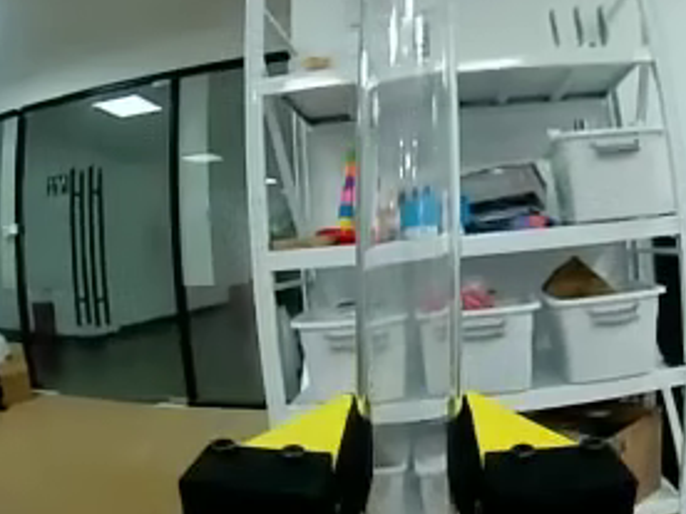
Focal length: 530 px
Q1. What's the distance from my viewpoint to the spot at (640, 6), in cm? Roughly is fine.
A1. 115 centimetres

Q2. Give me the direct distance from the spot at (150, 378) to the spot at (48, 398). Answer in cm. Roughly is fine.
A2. 91 centimetres

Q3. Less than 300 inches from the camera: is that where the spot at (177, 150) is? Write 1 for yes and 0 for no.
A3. 1

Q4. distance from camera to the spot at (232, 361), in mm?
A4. 3353 millimetres

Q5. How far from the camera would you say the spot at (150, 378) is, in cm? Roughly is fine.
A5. 346 centimetres

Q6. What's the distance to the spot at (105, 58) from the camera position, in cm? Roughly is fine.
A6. 347 centimetres

